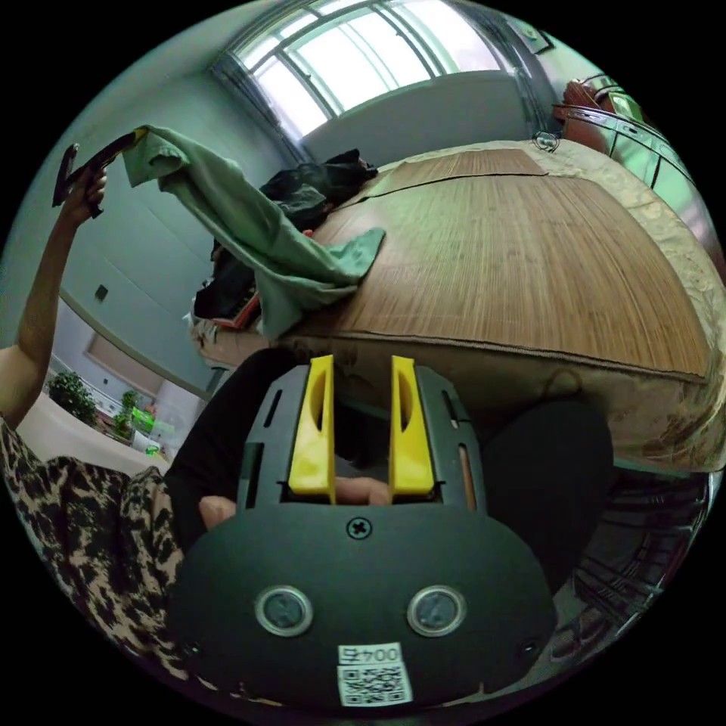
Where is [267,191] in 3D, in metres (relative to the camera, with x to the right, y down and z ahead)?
(-0.498, -0.911, 0.798)

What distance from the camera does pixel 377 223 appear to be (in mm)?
527

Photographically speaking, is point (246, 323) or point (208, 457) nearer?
point (208, 457)

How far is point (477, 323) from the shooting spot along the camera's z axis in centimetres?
23.1

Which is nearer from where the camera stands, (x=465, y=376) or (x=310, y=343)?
(x=465, y=376)

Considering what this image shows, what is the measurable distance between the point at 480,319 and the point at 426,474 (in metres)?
0.23

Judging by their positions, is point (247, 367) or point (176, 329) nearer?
point (247, 367)

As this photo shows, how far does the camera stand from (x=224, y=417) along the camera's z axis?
0.31m

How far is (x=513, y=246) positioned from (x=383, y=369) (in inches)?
12.07

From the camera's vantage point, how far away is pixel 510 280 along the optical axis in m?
0.24

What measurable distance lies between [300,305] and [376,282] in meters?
0.15

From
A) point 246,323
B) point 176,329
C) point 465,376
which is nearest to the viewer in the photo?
point 465,376

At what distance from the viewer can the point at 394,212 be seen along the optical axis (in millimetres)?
524

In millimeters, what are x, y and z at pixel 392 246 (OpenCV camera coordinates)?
(64, -265, 417)

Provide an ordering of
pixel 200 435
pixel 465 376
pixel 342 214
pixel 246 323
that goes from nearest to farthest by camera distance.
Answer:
pixel 465 376, pixel 200 435, pixel 246 323, pixel 342 214

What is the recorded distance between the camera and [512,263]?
252 millimetres

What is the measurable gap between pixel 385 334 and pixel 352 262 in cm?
24.1

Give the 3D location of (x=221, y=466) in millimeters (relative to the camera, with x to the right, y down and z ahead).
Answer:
(-218, 152, 261)

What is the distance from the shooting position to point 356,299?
14.48 inches

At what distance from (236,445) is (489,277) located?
0.47 meters

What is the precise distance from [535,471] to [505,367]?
115mm

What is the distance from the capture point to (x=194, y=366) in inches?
62.45

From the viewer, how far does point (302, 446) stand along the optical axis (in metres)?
0.07
